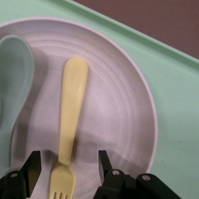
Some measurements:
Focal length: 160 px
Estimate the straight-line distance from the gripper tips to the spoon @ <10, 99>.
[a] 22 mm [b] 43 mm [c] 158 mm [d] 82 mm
d
